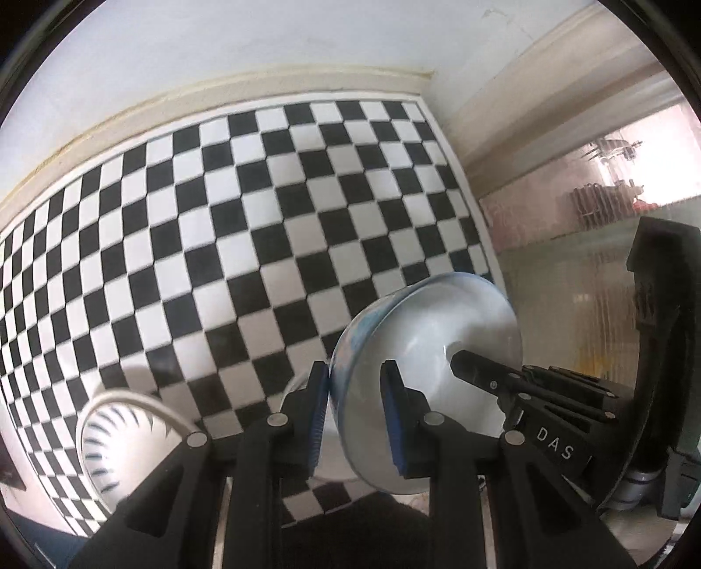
The scene depth at the point at (283,86) is 28cm.
The scene depth at the point at (543,331) is 45cm.
The scene depth at the point at (450,117) is 39cm.
The scene depth at the point at (292,259) is 29cm.
The scene depth at the point at (534,245) is 42cm.
The scene depth at the point at (152,461) is 19cm.
